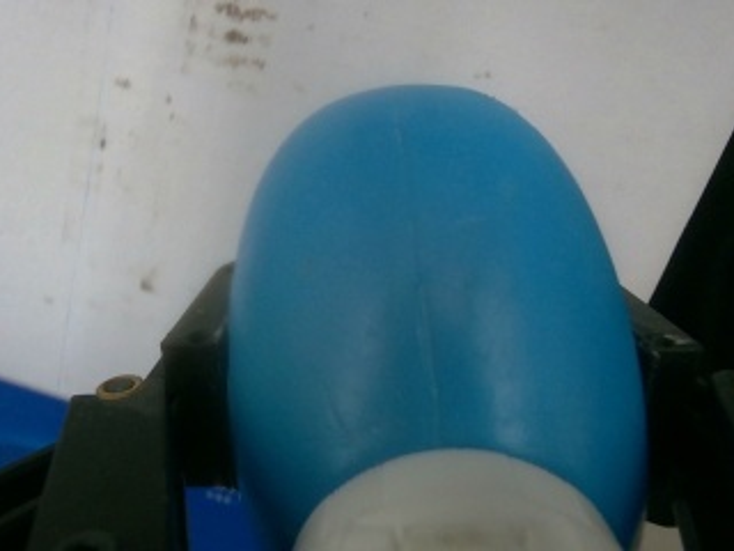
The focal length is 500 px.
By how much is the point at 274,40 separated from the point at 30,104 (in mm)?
127

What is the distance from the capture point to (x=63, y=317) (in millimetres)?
275

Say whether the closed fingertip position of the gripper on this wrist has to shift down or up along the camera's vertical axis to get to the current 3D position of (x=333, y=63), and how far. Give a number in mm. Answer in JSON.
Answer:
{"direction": "up", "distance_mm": 108}

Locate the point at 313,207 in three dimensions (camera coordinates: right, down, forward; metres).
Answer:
(-0.009, -0.011, 0.079)

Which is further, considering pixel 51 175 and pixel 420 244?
pixel 51 175

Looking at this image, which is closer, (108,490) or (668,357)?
(108,490)

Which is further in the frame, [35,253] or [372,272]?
[35,253]

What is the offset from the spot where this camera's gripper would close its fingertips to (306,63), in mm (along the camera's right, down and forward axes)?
(-37, -109, 122)

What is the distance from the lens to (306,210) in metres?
0.080

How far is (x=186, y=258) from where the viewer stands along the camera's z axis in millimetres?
263

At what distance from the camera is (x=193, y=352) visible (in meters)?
0.075

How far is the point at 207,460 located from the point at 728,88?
275 millimetres

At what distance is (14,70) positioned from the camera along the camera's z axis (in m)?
0.240

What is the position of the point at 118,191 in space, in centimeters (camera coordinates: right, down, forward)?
(-12.9, -4.3, 25.5)

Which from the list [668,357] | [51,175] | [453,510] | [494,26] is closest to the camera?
[453,510]

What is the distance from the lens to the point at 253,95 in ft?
0.789

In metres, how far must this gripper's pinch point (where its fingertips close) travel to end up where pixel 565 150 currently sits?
0.172

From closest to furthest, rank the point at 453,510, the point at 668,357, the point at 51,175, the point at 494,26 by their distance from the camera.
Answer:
the point at 453,510 < the point at 668,357 < the point at 494,26 < the point at 51,175

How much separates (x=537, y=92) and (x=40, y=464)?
239 millimetres

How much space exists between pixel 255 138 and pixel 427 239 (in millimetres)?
195

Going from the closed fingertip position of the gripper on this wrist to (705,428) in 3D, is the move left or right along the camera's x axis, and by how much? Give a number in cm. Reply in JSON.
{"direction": "right", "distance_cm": 4.2}

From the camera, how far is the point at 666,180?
246mm

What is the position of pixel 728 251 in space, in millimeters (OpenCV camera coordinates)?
(255, -17, 354)

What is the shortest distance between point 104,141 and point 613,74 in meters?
0.250

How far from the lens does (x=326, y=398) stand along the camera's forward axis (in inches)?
2.61

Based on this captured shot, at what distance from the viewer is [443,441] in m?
0.062

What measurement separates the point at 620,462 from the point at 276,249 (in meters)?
0.058
